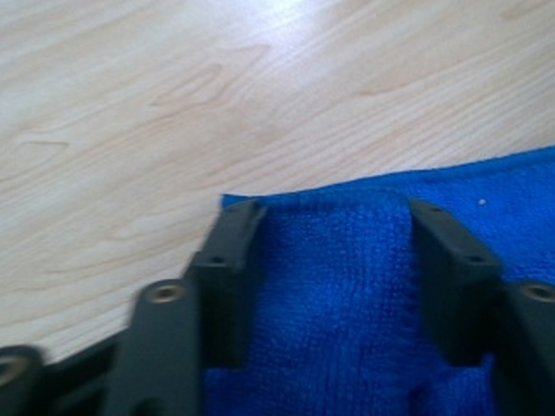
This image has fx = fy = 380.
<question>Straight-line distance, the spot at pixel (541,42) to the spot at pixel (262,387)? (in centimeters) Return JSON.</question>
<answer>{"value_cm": 19.7}</answer>
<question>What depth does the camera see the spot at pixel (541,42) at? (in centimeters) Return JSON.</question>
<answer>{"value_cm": 17.4}</answer>
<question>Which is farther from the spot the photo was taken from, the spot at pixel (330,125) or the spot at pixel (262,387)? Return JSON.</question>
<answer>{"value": "spot at pixel (330,125)"}</answer>
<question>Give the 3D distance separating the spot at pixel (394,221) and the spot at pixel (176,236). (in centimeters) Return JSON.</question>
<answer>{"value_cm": 7.6}</answer>
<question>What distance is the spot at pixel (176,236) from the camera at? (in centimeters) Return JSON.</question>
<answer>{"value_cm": 13.6}</answer>
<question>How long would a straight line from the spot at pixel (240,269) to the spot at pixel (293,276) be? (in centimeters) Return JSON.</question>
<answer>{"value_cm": 3.5}</answer>
